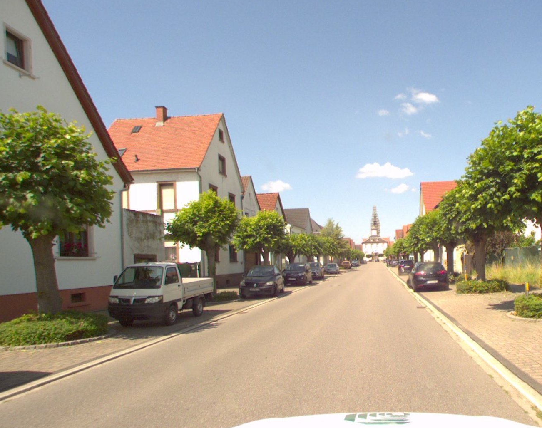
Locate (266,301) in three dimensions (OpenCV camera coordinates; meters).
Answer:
(-0.11, 3.78, 17.91)

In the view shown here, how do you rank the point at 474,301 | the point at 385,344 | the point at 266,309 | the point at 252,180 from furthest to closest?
the point at 252,180 → the point at 266,309 → the point at 474,301 → the point at 385,344

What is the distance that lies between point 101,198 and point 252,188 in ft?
88.6

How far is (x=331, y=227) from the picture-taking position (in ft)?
205

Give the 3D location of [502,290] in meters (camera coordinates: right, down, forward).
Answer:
(9.07, 2.89, 14.09)

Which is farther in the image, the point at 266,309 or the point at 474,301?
the point at 266,309

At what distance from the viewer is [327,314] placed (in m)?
11.5

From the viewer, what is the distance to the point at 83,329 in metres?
9.99

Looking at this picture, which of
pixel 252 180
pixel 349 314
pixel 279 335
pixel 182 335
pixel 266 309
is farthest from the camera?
pixel 252 180

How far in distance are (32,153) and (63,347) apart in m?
3.93

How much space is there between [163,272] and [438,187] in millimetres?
52084

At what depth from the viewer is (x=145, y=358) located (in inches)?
304

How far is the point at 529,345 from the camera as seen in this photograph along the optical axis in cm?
579

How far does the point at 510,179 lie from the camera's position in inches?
331

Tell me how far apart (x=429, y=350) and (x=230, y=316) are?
27.8 feet

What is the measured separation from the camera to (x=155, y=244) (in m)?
21.3

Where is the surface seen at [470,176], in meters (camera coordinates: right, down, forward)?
(4.88, -0.98, 9.22)

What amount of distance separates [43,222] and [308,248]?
1031 inches

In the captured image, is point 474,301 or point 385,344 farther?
point 474,301

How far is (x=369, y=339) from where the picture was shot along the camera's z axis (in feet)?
24.7

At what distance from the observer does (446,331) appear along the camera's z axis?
315 inches

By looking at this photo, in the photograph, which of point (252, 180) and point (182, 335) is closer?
point (182, 335)

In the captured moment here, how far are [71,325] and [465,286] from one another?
42.2 feet
